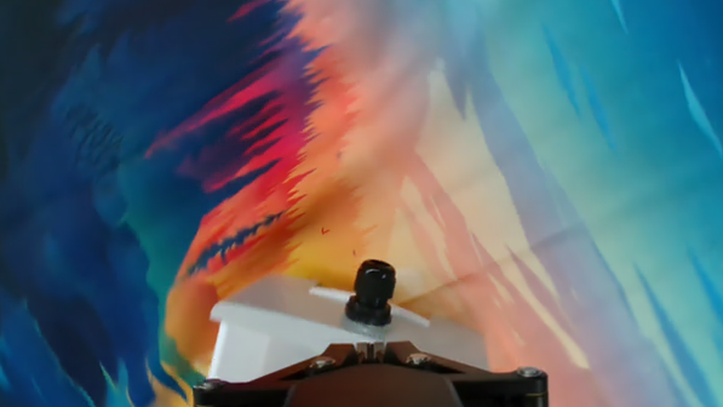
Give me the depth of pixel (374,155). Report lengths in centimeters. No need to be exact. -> about 38 centimeters
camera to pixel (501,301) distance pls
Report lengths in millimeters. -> about 383 millimeters
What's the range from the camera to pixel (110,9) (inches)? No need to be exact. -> about 16 inches
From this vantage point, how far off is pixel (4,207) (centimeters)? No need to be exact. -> about 44 centimeters
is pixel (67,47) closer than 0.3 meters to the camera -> no
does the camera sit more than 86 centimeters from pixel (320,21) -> no
